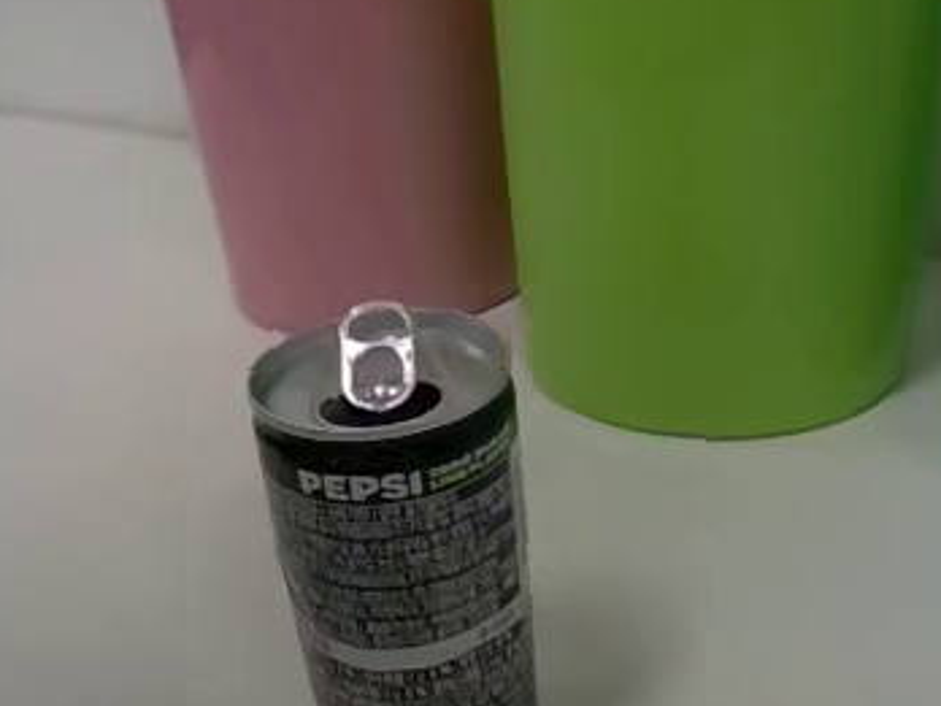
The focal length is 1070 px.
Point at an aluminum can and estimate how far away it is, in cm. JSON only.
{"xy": [398, 580], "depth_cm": 20.4}
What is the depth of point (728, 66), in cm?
30.0
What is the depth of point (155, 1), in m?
0.710
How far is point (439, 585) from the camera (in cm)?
20.7
